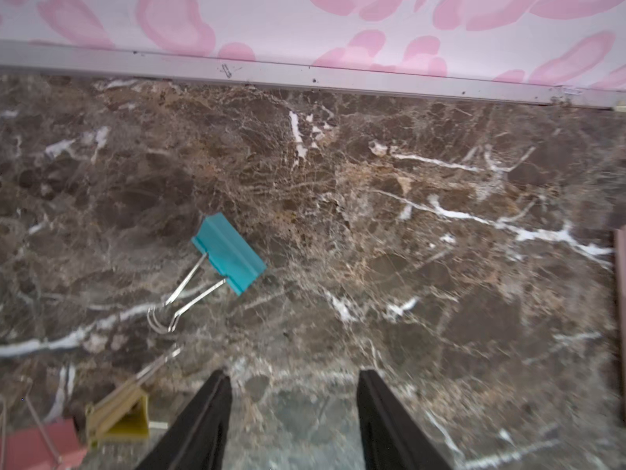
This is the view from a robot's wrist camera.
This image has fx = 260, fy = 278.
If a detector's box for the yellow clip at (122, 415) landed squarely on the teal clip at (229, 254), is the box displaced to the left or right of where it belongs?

right

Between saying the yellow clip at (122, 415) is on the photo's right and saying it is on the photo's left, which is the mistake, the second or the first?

the first

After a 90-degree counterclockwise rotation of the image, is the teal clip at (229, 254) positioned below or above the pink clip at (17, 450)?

above

